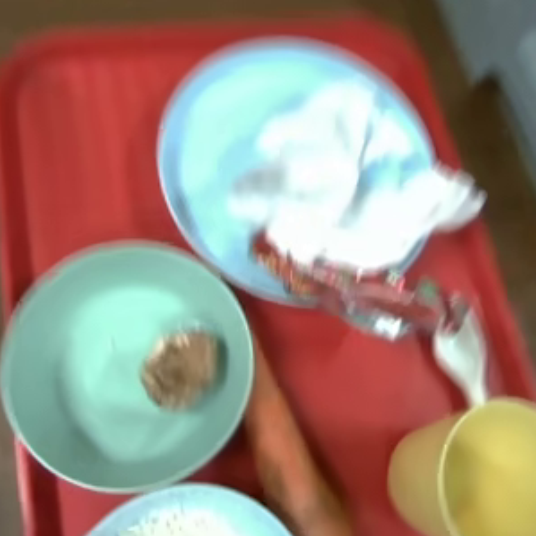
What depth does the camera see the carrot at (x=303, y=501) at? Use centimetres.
29 cm
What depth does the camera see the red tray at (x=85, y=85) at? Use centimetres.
38 cm
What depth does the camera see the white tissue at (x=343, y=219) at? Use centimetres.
35 cm
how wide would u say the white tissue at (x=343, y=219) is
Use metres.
0.12 m
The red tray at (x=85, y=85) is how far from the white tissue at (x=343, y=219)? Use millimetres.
192 mm
